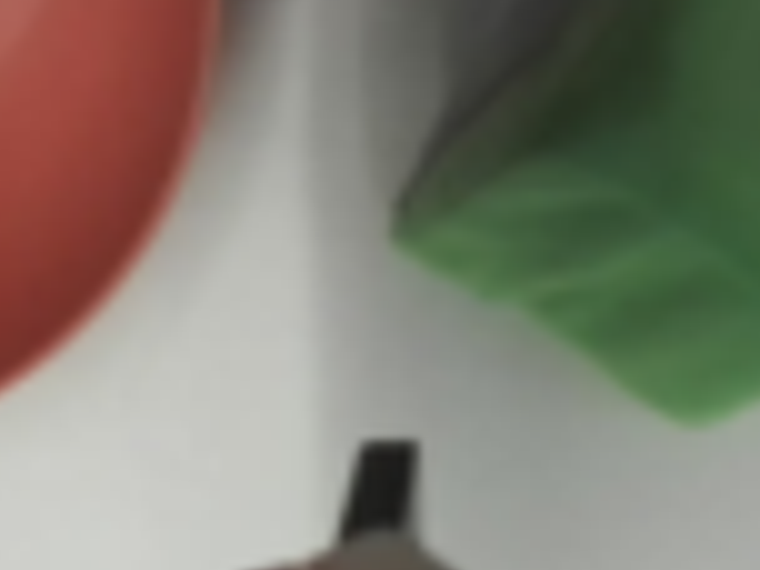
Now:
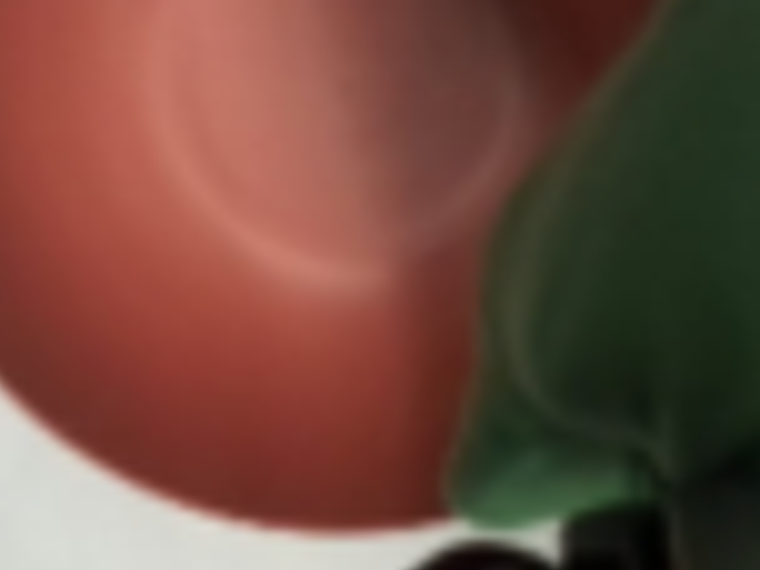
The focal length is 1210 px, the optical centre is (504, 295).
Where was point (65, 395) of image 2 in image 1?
out of view
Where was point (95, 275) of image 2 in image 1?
out of view
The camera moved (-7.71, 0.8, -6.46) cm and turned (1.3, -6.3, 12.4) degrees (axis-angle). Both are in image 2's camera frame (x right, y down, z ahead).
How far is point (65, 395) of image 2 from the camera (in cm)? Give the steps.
In image 1: out of view, so can't triangulate
Estimated depth ≈ 26.9 cm
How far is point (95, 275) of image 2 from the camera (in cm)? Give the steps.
In image 1: out of view, so can't triangulate
Estimated depth ≈ 28.0 cm
